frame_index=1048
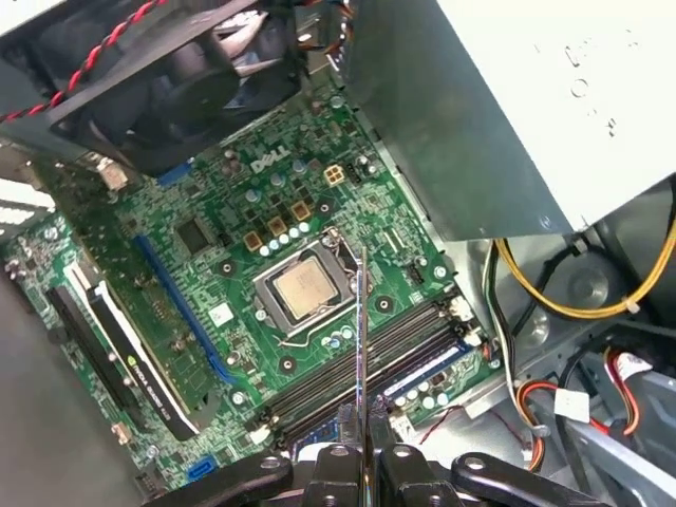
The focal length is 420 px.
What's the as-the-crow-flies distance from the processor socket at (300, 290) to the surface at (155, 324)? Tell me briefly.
That's roughly 0.089 m.
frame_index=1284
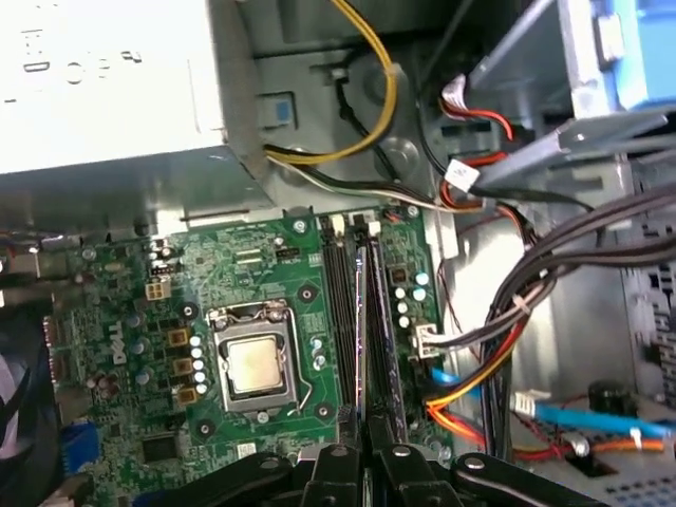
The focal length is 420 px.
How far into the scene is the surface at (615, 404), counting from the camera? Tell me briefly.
Around 0.251 m.
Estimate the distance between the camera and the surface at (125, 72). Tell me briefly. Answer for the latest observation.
0.122 m or so.
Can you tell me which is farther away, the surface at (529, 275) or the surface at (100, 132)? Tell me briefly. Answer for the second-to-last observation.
The surface at (529, 275) is further away.
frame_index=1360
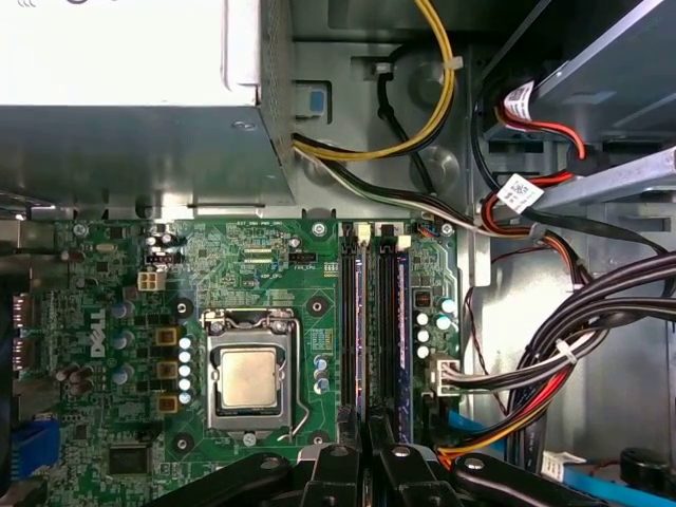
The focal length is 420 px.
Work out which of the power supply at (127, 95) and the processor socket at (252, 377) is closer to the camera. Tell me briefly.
Should be the power supply.
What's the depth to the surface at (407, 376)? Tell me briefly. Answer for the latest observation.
It's about 0.221 m away.
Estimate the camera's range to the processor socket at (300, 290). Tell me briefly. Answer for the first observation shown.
Close to 0.271 m.
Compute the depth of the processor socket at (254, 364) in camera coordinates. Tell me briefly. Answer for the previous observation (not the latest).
0.259 m, roughly.
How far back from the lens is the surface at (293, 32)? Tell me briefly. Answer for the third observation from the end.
0.168 m.
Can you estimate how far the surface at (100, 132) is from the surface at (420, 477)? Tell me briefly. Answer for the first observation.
Straight line: 0.160 m.
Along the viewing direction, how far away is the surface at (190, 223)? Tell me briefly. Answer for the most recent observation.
Looks like 0.236 m.
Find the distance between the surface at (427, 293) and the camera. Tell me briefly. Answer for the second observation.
Its depth is about 0.268 m.
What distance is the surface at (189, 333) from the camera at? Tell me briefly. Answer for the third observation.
Looks like 0.232 m.
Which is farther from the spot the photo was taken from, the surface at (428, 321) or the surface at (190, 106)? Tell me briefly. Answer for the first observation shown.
It's the surface at (428, 321).
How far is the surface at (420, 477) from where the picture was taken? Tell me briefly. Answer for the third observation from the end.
I'd say 0.101 m.
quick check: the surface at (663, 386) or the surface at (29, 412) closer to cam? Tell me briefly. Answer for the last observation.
Should be the surface at (29, 412).
